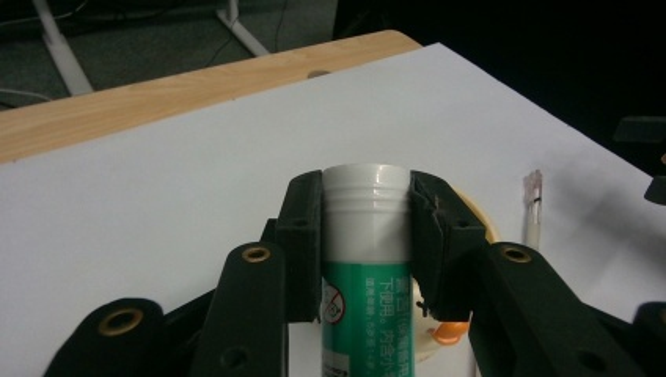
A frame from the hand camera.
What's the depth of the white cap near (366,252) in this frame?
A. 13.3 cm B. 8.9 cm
B
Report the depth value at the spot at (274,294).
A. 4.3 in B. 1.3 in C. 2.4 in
C
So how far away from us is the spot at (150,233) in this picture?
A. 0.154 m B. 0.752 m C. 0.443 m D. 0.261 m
D
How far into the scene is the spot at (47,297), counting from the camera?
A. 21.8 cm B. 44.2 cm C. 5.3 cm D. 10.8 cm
A
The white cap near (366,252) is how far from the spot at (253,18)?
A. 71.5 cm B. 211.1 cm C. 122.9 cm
B
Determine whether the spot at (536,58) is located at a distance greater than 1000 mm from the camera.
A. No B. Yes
A
